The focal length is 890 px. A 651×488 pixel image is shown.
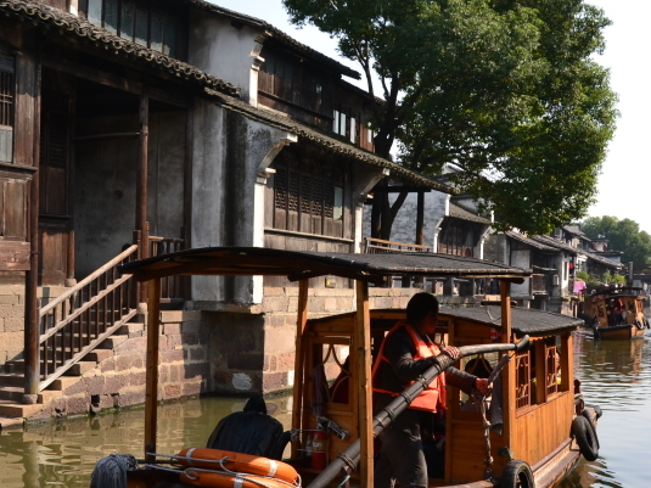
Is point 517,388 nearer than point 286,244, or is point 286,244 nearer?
point 517,388

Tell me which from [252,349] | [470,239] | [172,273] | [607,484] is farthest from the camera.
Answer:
[470,239]

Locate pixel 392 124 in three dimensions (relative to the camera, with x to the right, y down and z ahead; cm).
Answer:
(182, -321, 2423)

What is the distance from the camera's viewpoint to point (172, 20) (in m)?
18.3

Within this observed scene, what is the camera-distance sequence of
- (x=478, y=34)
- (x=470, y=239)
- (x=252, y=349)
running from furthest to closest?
(x=470, y=239) → (x=478, y=34) → (x=252, y=349)

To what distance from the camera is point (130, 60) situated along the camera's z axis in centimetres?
1379

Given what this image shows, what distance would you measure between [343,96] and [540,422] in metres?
16.1

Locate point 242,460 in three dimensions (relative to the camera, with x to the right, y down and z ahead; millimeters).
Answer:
(-566, 1483, 6018)

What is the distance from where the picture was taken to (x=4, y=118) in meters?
12.2

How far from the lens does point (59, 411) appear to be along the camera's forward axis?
12660 millimetres

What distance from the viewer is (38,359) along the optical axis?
1243 centimetres

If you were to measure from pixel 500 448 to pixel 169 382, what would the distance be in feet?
27.8

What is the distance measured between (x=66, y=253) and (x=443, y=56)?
10.1 meters

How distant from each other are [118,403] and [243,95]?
7.40m

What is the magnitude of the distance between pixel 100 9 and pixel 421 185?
9070mm

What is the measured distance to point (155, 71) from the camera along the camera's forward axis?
47.4 ft

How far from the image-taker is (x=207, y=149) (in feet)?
53.4

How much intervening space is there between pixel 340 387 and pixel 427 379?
138 cm

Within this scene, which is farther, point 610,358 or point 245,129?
point 610,358

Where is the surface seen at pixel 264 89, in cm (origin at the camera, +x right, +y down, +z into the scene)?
(-134, -339, 1986)

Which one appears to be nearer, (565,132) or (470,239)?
(565,132)

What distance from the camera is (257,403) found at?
7137 mm

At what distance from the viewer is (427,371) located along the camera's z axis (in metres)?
6.68
